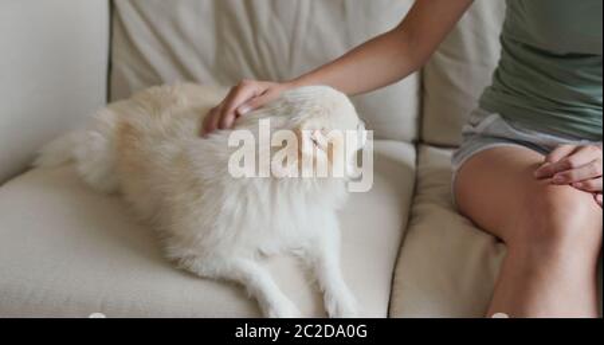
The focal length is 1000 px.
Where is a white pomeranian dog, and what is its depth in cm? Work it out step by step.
Location: (223, 200)
Opposite edges: (70, 133), (338, 230)
Size in the image = sqrt((338 - 70)^2 + (230 - 133)^2) = 285 px
True size: about 43.0 cm
Distance from the camera = focal length * true size / size in the image = 1000 * 43.0 / 285 = 150.9 cm
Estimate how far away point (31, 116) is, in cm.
184.8
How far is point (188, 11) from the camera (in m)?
1.969
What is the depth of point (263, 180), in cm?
147.0
